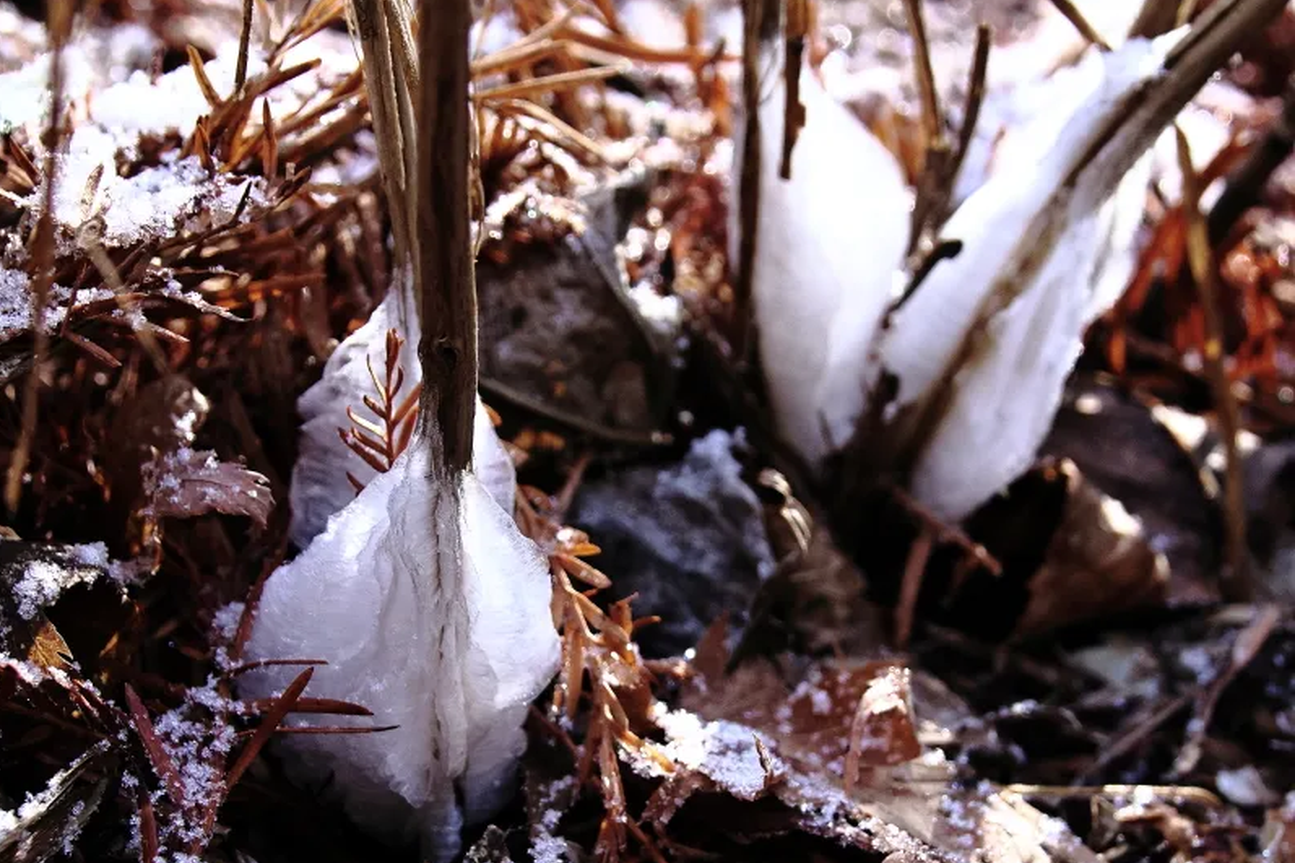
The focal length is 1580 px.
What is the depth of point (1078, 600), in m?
0.229
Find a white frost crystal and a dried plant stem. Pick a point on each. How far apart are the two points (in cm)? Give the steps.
White frost crystal: at (1019, 291), depth ≈ 20.6 cm
Dried plant stem: at (1216, 379), depth ≈ 23.8 cm
Difference across the image ≈ 4.1 cm
Depth difference = 23.8 − 20.6 = 3.2 cm
Distance = √(difference across the image² + depth difference²) = √(4.1² + 3.2²) = 5.2 cm
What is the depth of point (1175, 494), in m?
0.250
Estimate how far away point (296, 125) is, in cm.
19.7
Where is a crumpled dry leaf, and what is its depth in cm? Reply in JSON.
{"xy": [887, 789], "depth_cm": 18.3}
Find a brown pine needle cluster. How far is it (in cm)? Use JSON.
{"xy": [384, 415], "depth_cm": 16.9}
